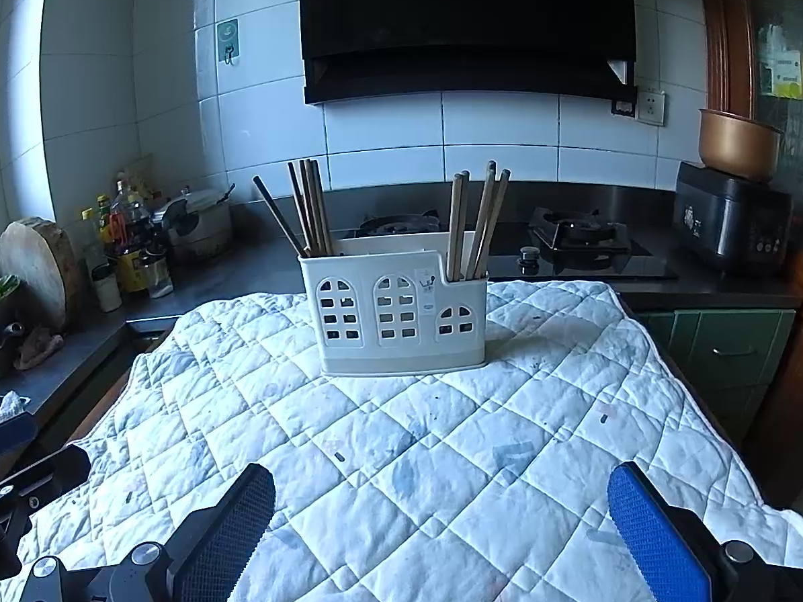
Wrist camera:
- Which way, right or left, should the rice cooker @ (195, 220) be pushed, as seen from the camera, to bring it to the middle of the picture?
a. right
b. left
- a
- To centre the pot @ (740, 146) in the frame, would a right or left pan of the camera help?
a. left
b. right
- b
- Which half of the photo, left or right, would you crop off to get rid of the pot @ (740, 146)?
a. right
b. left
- a
